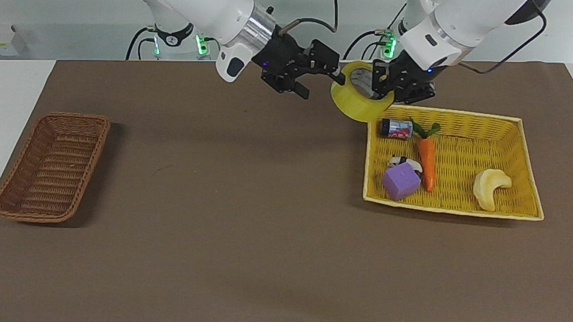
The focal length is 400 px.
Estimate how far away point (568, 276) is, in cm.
86.7
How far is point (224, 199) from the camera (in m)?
0.97
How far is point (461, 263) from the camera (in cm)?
88.0
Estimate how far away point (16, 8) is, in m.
1.80
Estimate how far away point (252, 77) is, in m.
1.21
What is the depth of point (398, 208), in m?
0.94
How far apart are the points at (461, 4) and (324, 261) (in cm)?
58.4
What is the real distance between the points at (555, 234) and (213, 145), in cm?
85.3
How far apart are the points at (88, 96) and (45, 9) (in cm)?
96.2
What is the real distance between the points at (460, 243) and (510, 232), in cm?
12.5
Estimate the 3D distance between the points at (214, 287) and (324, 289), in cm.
23.0
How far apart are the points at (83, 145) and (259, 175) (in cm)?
46.3
